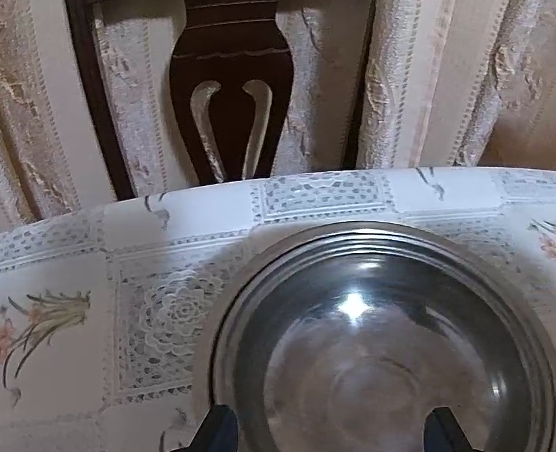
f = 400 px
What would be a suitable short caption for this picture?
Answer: Empty metal bowl on a patterned tablecloth
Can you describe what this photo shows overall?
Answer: A shiny metal bowl sits on a table covered with a pale cloth printed with lace-like patches and flowers. Behind the table are a dark chair back with cut-out openings and patterned beige curtains. Two dark gripper tips show at the bottom edge.
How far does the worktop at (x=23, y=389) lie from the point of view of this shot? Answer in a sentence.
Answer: The worktop at (x=23, y=389) sits about 184 millimetres away.
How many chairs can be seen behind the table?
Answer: There is one chair.
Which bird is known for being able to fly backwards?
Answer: The hummingbird
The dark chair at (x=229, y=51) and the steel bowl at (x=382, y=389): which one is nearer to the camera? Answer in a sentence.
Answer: The steel bowl is closer.
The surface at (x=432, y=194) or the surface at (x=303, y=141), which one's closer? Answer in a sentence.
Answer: It looks like the surface at (x=432, y=194) is nearer.
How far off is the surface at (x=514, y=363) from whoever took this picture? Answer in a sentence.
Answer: I'd say 162 millimetres.
